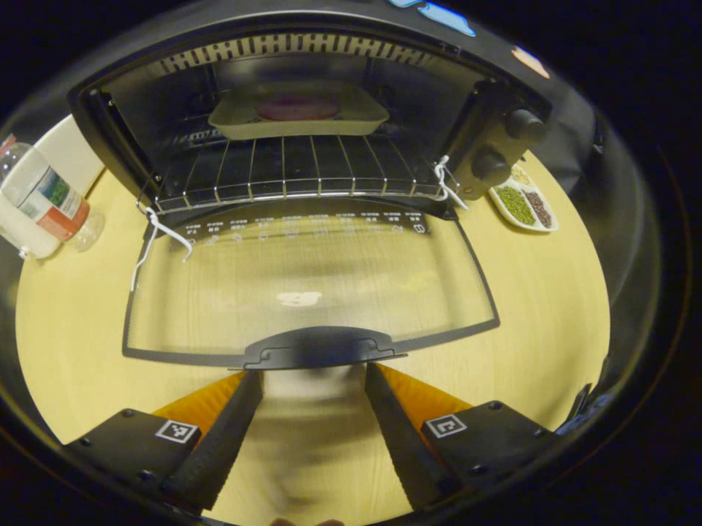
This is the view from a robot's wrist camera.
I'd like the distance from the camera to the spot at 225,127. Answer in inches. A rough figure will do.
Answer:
It's roughly 5 in from the lens.
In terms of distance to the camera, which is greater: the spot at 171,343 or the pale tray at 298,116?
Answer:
My answer is the pale tray at 298,116.
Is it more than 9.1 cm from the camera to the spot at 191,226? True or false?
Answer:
true
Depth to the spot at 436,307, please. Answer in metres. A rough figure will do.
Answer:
I'd say 0.18 m.
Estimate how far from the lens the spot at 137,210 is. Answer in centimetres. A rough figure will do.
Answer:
18 cm from the camera.
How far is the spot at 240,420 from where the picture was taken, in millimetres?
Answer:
81 mm.
